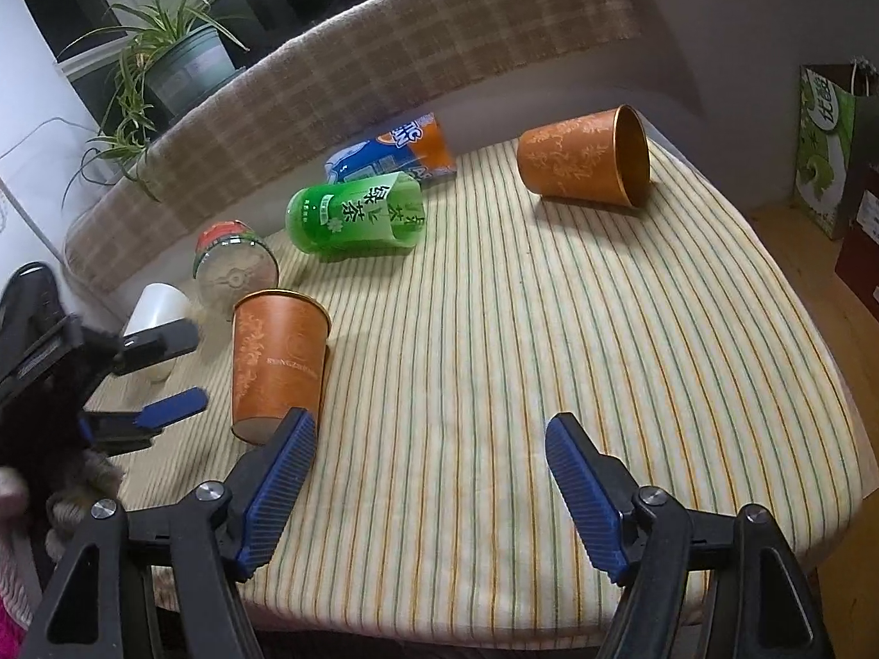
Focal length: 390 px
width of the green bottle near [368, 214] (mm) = 61
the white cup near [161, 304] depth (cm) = 38.7
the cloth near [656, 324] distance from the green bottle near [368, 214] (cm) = 22.4
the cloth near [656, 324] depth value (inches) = 7.5
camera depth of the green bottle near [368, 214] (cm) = 30.5
